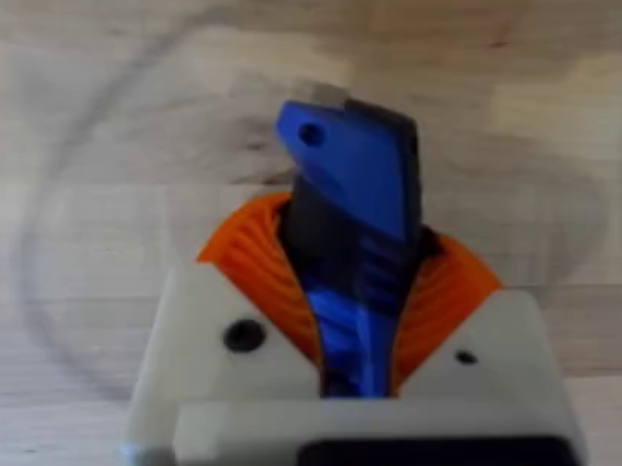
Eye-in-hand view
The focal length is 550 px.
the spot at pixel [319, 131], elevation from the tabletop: 7 cm.
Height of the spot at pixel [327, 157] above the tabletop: 8 cm.
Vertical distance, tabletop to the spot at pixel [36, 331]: 0 cm.
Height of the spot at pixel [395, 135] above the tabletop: 8 cm.
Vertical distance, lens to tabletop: 22 cm.
